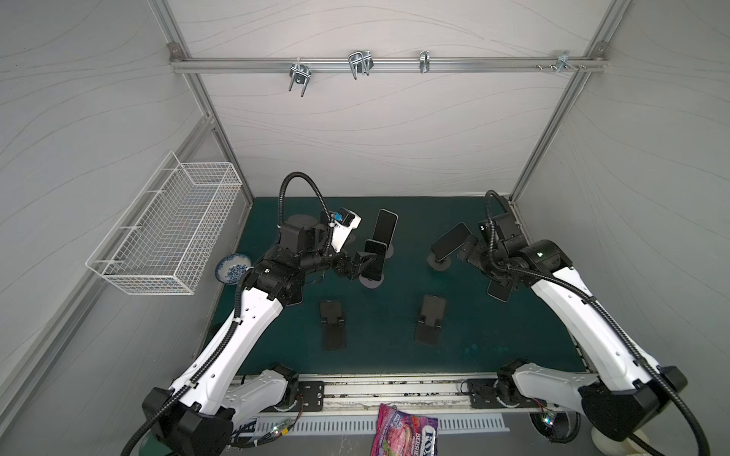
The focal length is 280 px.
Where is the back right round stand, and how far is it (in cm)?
(442, 265), 103.1 cm
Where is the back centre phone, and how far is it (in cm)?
(386, 222), 97.2 cm
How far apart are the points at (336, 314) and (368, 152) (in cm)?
62.4
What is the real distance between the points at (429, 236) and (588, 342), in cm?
57.7
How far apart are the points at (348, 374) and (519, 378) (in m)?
0.442
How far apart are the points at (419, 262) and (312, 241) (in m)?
0.584
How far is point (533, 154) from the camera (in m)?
1.093
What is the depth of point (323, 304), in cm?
80.3
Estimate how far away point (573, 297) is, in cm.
44.7
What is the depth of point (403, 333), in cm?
86.7
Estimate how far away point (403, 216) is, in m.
0.956
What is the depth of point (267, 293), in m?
0.477
